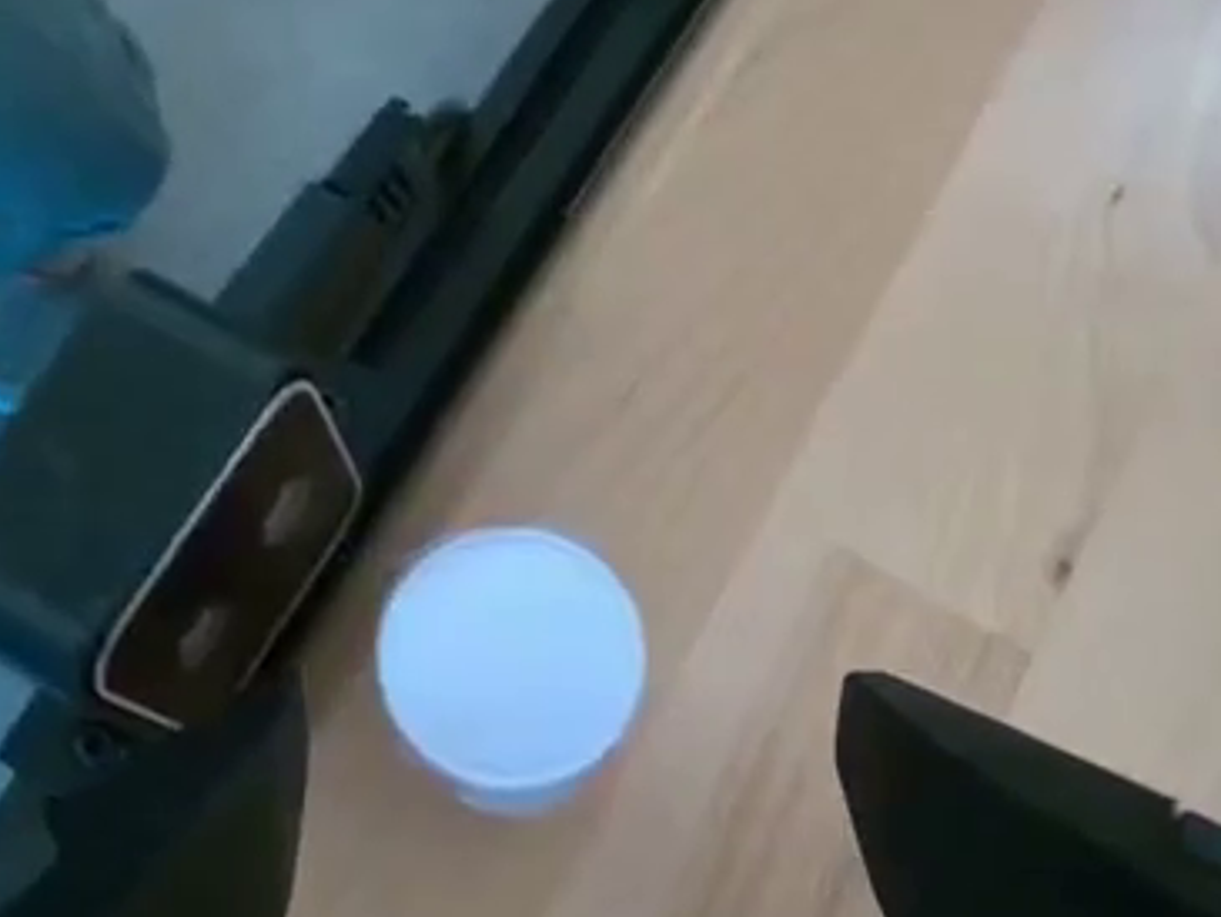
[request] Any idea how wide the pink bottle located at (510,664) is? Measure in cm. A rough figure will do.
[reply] 3 cm.
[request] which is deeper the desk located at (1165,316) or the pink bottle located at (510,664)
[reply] The desk.
